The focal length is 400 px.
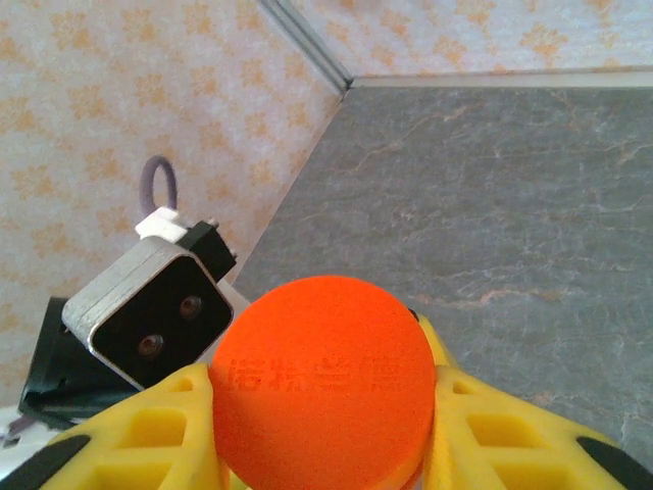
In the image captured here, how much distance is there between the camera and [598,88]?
465mm

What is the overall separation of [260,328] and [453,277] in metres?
0.416

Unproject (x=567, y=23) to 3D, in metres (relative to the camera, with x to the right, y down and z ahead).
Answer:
(0.273, -0.250, 0.454)

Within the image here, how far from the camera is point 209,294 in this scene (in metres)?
0.143

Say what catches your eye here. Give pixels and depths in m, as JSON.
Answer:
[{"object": "cap", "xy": [325, 393], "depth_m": 0.078}]

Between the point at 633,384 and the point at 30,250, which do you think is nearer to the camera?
the point at 633,384

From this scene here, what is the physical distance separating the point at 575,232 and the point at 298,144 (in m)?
0.574

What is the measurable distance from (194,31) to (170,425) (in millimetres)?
729

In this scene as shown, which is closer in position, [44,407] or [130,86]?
[44,407]

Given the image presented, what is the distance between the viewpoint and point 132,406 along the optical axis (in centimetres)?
7.1

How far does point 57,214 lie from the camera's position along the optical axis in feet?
2.016

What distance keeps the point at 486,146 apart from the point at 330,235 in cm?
26.4

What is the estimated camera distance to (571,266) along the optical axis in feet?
1.293

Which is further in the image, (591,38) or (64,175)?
(64,175)

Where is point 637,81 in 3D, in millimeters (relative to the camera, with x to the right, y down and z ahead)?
(343, -180, 442)

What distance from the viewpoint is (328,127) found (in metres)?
0.787

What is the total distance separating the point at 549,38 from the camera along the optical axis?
484 mm

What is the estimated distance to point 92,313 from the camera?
0.392 ft
